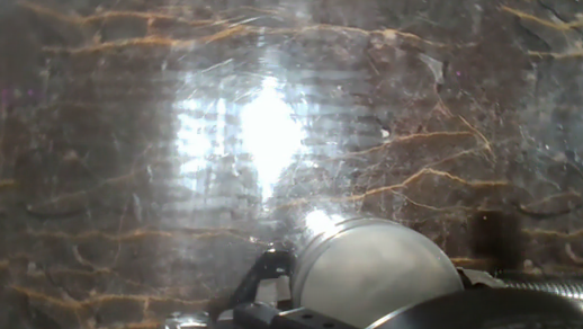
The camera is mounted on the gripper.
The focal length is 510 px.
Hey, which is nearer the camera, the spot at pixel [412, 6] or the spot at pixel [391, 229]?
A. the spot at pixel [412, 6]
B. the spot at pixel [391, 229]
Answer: B
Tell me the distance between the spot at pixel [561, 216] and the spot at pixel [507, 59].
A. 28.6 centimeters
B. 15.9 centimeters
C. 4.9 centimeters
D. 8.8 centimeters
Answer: D
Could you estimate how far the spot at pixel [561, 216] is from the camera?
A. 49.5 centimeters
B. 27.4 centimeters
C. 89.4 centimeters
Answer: B
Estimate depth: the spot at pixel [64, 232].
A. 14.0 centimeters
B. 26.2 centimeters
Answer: B
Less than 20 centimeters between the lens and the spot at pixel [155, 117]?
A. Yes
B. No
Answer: B
